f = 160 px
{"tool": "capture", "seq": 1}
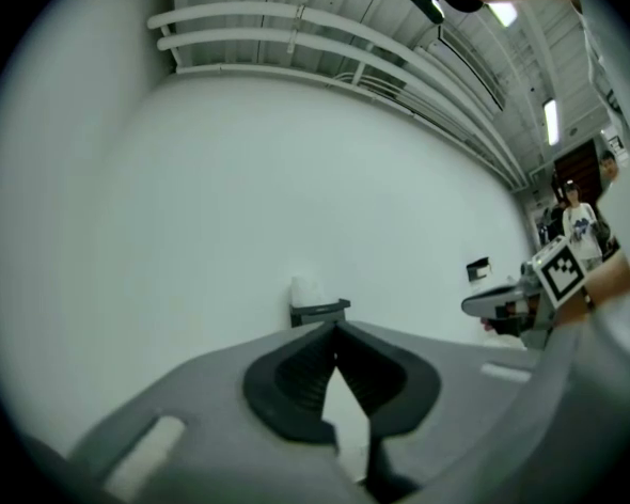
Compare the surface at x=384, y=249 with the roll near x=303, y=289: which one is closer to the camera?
The roll near x=303, y=289
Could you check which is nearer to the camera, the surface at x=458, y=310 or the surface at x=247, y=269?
The surface at x=247, y=269
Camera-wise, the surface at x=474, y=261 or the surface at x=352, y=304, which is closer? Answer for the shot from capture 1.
The surface at x=352, y=304
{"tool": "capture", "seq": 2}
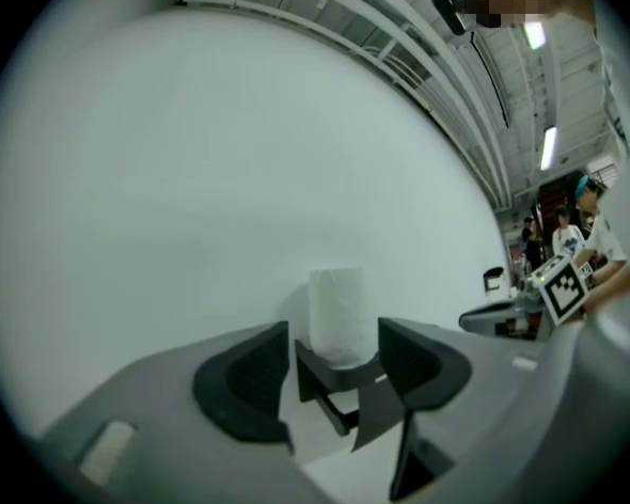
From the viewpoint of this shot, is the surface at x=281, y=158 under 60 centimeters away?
Yes
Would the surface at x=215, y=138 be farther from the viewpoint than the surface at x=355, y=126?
No
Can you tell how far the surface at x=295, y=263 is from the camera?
~24.5 centimeters
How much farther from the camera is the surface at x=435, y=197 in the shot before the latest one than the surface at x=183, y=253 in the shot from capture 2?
81.6 centimeters
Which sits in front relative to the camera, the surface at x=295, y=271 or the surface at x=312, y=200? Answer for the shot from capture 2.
The surface at x=295, y=271
